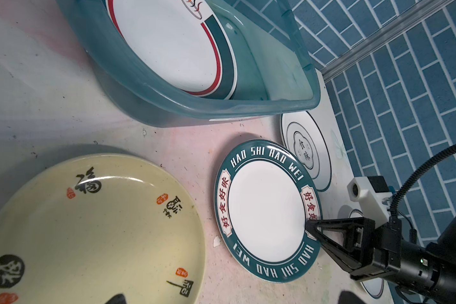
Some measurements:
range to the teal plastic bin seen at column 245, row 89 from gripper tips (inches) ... 13.2
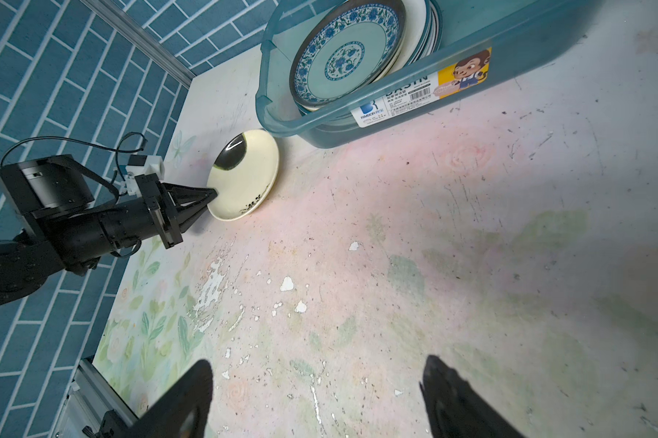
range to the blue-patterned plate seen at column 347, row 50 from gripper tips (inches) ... 13.6
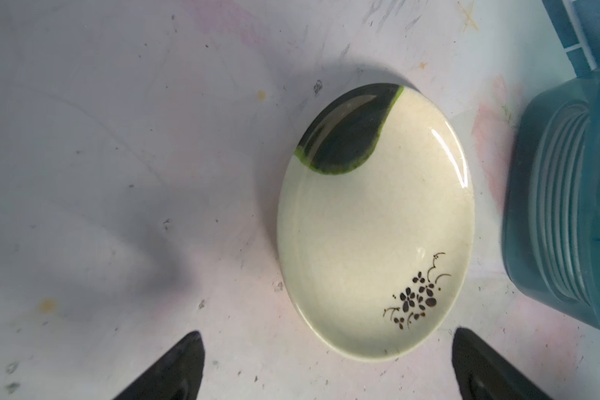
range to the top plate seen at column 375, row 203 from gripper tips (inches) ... 3.5
